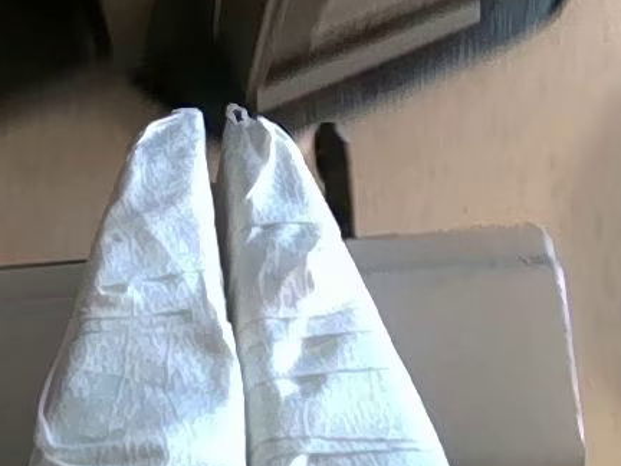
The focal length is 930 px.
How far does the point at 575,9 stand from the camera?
0.45 metres

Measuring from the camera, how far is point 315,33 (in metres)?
0.33

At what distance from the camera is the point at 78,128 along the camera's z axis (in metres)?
0.42

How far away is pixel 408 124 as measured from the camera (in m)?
0.43

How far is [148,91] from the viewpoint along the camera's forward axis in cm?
41.8

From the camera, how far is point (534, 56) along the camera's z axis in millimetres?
441

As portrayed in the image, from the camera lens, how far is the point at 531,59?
1.446ft

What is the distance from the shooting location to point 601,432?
1.389 ft
